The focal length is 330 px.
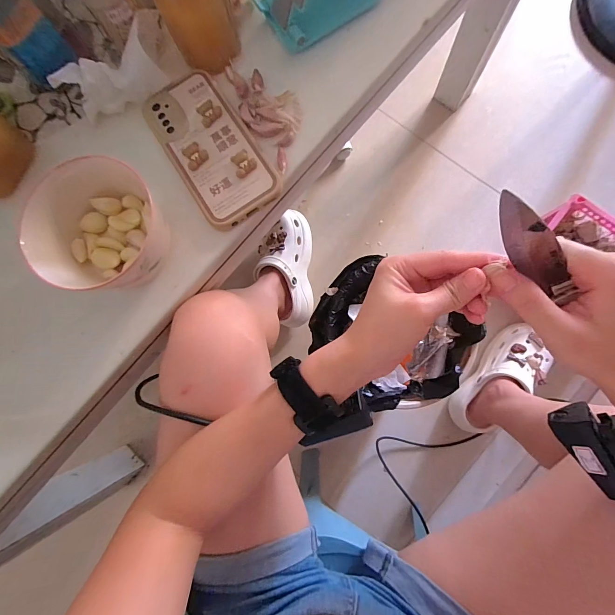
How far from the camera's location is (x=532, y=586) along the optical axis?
0.962ft

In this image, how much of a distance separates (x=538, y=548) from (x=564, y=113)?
94.9 cm

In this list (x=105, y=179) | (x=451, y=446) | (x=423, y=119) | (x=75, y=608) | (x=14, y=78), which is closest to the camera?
(x=75, y=608)

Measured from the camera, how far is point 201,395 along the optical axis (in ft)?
0.942

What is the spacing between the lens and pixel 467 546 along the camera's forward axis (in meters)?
0.343

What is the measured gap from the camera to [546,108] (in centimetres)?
80.1

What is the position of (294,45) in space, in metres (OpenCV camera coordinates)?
(-0.013, -0.259, 0.323)

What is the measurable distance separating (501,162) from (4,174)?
933mm

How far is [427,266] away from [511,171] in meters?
0.751

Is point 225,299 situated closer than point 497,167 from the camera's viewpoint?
Yes

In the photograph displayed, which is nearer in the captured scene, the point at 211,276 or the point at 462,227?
the point at 211,276

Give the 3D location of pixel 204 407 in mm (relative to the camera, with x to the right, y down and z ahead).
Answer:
(-92, 89, 290)

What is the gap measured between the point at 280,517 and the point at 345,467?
0.409 m

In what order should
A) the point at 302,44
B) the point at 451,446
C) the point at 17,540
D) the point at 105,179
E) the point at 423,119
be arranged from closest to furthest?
the point at 105,179 → the point at 302,44 → the point at 17,540 → the point at 451,446 → the point at 423,119

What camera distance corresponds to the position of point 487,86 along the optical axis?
0.822 m

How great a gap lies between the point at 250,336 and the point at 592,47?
45.31 inches

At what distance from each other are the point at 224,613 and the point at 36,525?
373mm

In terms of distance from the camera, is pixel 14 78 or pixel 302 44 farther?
pixel 14 78

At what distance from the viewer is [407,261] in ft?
0.792

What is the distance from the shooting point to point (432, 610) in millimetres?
331

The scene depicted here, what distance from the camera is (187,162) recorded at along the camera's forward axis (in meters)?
0.313

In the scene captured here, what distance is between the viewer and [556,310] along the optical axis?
0.200 meters

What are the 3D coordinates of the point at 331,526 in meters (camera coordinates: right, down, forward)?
(0.036, 0.324, 0.482)
